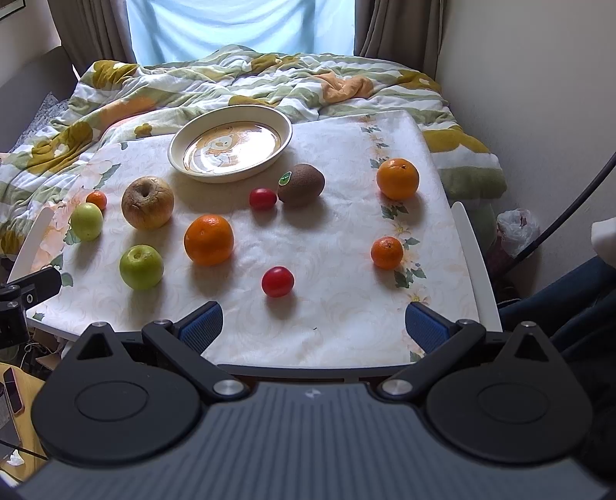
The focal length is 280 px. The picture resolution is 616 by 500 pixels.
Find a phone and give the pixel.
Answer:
(12, 389)

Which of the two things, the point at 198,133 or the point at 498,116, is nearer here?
the point at 198,133

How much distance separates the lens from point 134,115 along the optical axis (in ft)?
2.75

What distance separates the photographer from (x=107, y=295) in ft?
0.91

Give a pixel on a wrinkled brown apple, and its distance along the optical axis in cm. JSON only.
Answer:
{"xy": [147, 202], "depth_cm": 29.9}

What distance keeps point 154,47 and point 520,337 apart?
6.293 ft

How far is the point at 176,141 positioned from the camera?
40.7 cm

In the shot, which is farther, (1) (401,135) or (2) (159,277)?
(1) (401,135)

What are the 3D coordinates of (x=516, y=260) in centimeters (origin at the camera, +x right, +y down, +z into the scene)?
(49.8, 5.9, 56.9)

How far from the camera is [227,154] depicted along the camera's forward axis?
417 mm

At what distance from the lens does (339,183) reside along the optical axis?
38.9 centimetres

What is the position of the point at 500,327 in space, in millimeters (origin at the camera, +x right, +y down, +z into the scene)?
(182, 88, 223)

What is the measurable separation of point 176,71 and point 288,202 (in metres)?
0.95

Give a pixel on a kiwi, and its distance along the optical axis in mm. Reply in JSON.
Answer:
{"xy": [301, 184], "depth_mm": 337}

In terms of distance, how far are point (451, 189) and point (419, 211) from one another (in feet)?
0.94

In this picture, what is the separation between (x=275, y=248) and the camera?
1.063ft

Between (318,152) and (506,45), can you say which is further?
(506,45)

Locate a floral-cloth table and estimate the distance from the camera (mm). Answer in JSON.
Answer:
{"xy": [339, 330], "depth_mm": 265}

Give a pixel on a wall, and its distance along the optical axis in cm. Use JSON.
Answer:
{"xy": [539, 96], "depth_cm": 54.6}

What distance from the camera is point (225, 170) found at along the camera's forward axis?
0.40 meters

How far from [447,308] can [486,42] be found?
1035 millimetres

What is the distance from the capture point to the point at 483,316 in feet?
0.83

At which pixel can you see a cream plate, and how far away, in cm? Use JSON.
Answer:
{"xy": [230, 143], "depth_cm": 43.7}
